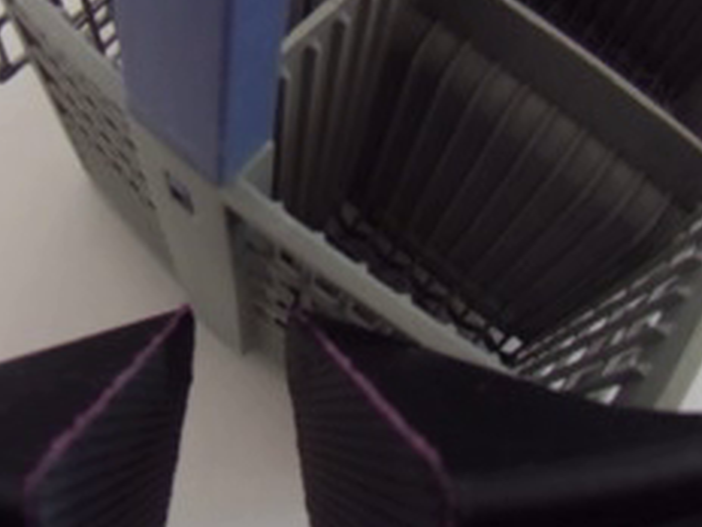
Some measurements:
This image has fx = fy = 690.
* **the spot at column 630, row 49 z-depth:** 24.4 cm
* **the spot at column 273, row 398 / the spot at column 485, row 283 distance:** 6.8 cm
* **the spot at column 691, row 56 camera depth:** 23.1 cm
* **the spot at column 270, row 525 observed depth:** 18.3 cm
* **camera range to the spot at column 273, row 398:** 19.5 cm
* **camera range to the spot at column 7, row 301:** 19.2 cm
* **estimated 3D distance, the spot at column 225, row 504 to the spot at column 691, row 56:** 22.2 cm
